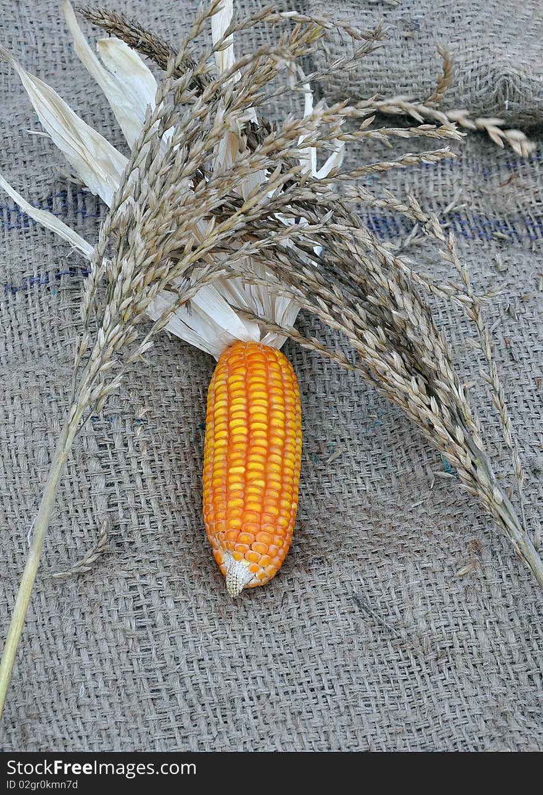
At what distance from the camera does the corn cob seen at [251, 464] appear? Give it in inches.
It's about 25.9 inches away.

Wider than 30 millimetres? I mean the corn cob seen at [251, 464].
yes

